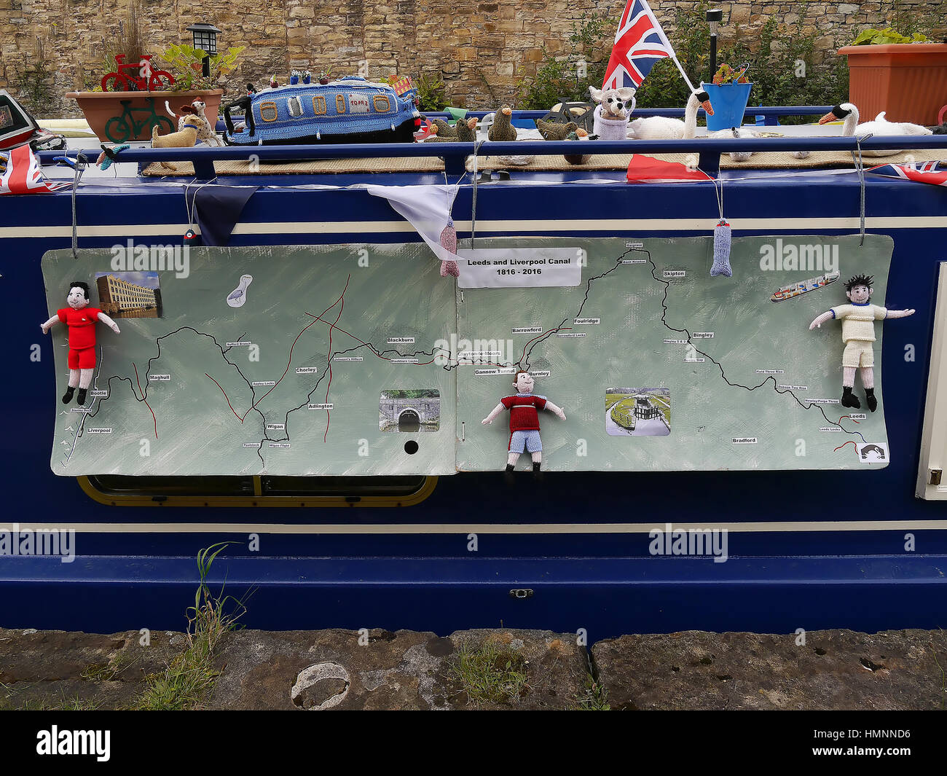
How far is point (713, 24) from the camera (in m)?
4.34
